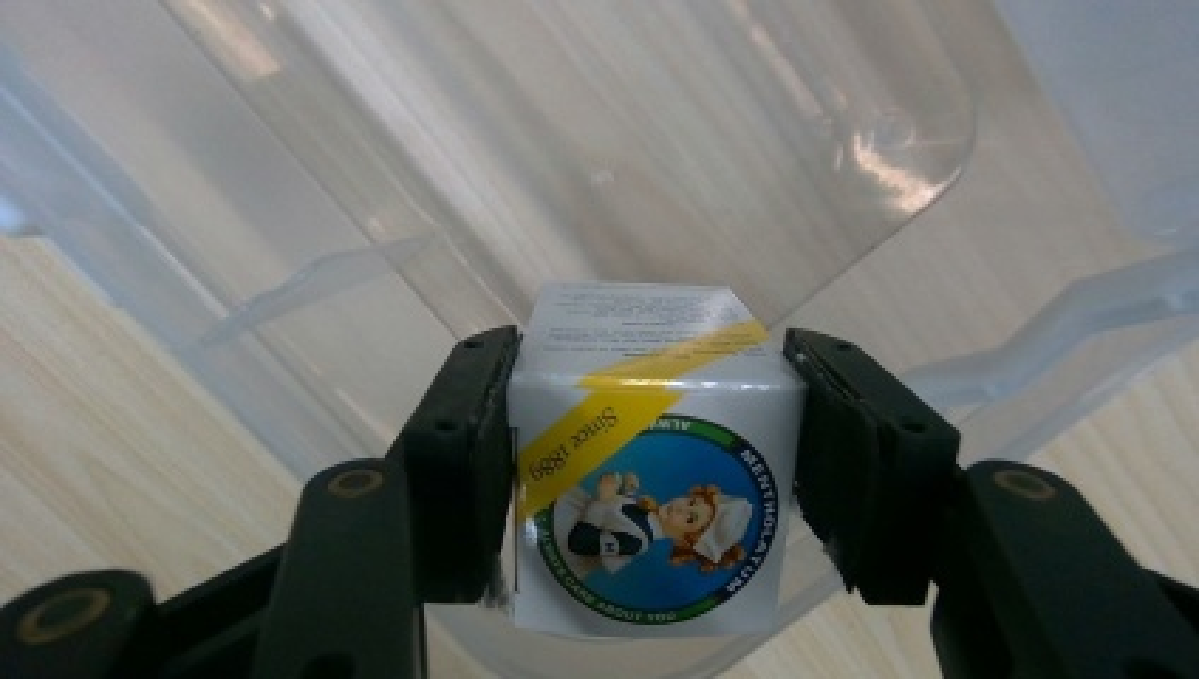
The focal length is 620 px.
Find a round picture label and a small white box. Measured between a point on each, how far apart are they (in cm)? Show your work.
Round picture label: at (654, 536), depth ≈ 8.5 cm
Small white box: at (654, 391), depth ≈ 8.1 cm
Difference across the image ≈ 2.0 cm
Depth difference = 8.5 − 8.1 = 0.4 cm
Straight-line distance = √(difference across the image² + depth difference²) = √(2.0² + 0.4²) = 2.0 cm
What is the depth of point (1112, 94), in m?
0.194
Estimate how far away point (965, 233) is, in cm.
20.1
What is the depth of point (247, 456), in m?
0.204
